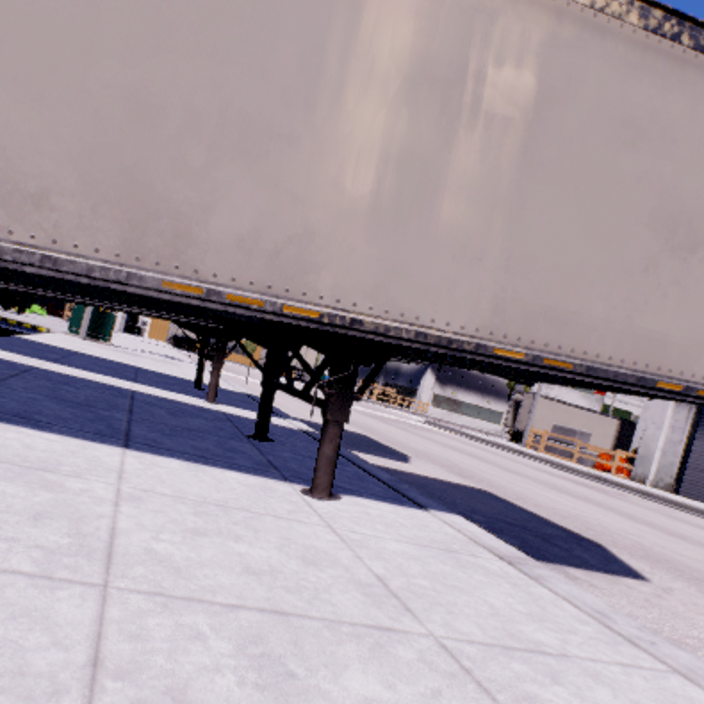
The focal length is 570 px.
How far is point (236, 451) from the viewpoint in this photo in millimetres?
5015

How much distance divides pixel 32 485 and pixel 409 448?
12.1 m

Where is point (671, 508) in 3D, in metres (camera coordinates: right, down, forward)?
(10.18, 5.15, 19.47)

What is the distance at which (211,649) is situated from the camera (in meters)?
1.59

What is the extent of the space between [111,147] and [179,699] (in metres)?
3.07

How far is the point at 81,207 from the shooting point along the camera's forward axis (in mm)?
3286

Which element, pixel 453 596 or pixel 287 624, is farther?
pixel 453 596

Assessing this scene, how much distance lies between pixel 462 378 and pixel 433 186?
200 feet

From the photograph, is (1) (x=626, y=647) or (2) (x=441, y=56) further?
(2) (x=441, y=56)

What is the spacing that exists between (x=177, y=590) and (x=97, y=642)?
0.47 meters

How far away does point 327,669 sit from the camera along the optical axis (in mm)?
1689

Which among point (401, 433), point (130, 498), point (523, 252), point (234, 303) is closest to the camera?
point (130, 498)

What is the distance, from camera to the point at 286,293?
3755 mm

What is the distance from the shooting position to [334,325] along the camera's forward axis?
3.86 meters

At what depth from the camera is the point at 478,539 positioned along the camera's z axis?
13.7 ft

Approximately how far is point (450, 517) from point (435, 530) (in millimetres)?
565

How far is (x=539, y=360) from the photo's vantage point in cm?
445

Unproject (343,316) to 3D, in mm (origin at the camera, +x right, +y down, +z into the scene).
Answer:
(-80, -229, 3875)

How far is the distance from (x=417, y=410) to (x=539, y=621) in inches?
2292

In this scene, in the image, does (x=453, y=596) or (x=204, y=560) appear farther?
(x=453, y=596)

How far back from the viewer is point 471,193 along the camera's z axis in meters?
4.21

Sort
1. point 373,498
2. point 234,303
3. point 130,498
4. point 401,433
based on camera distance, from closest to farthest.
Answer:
point 130,498, point 234,303, point 373,498, point 401,433

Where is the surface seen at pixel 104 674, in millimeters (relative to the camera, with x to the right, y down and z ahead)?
(-615, 801, 1312)
